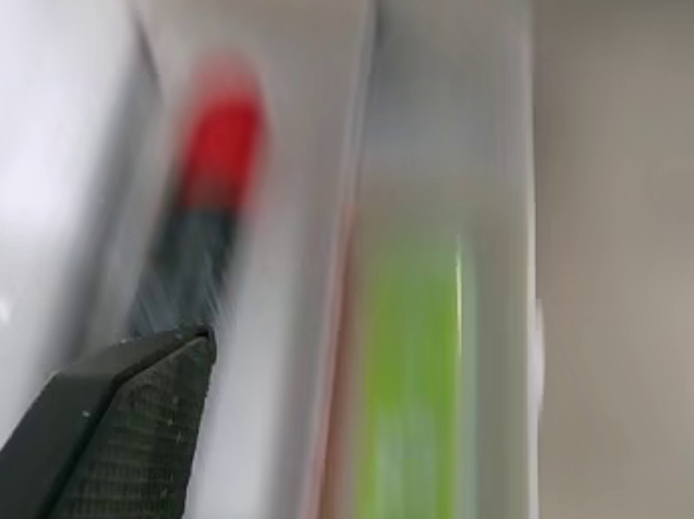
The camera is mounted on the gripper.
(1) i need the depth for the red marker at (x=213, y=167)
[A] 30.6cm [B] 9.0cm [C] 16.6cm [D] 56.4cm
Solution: C
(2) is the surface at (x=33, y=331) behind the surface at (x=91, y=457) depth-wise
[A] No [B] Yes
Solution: B
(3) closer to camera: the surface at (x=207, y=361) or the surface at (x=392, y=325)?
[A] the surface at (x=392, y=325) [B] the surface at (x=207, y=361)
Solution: B
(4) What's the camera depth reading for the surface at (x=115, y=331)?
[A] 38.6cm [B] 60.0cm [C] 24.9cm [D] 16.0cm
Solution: D
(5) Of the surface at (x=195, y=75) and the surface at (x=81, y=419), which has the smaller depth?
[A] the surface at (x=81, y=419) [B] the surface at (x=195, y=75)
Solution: A
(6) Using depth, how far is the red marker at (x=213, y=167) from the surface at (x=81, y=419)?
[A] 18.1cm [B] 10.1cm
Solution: B
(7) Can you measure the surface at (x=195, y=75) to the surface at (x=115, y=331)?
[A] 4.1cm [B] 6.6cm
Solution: B
